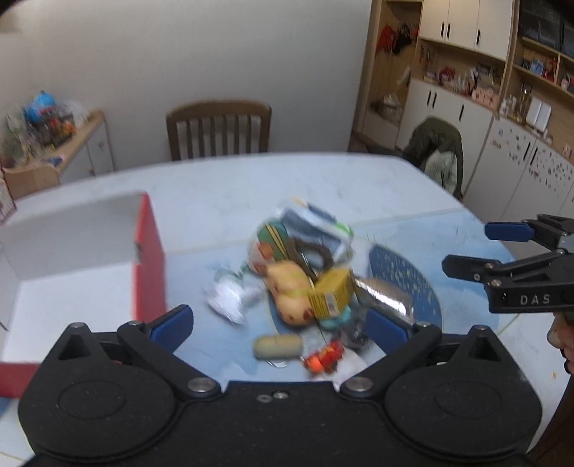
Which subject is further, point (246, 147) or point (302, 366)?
point (246, 147)

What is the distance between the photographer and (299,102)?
1.181 metres

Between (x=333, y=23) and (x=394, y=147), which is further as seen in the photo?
(x=394, y=147)

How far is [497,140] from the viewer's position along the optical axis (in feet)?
4.562

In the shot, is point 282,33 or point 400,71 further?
point 400,71

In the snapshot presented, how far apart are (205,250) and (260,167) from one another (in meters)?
0.275

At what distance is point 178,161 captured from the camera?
3.432 ft

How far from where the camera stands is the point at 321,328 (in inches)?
11.60

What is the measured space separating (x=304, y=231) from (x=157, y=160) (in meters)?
1.052

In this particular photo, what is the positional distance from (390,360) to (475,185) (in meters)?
2.267

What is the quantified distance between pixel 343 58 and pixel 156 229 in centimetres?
127.2

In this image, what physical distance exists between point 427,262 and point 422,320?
0.122m

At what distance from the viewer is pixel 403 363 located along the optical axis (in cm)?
6.6

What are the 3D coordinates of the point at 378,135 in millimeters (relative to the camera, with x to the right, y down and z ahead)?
(1090, -1228, 2705)

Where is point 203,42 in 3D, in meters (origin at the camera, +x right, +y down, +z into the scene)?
(-0.326, -0.838, 0.840)

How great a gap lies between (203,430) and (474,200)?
2326mm

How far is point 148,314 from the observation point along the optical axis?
7.90 inches

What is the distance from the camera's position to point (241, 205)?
0.459 m

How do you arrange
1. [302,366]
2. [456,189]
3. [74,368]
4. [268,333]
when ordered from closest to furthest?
[74,368] → [302,366] → [268,333] → [456,189]

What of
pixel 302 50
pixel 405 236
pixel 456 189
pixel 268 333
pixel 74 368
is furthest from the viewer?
pixel 456 189

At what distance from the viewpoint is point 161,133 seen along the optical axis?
1046mm

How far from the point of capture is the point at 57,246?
0.896 feet

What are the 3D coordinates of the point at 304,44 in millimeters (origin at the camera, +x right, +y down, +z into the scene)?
(103, -920, 977)
